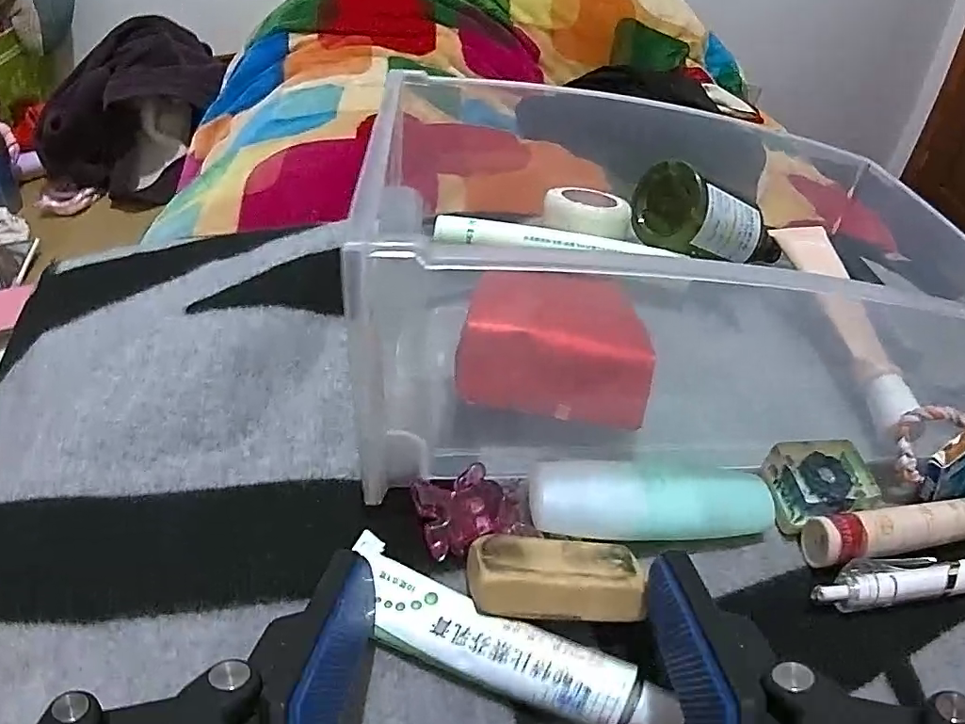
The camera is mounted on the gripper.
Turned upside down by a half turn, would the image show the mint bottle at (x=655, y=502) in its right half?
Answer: no
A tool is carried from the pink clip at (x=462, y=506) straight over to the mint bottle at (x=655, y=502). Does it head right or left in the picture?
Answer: right
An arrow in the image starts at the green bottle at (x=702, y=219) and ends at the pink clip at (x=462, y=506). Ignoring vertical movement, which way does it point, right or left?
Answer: left
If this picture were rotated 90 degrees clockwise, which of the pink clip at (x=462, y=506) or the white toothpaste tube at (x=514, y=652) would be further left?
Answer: the white toothpaste tube
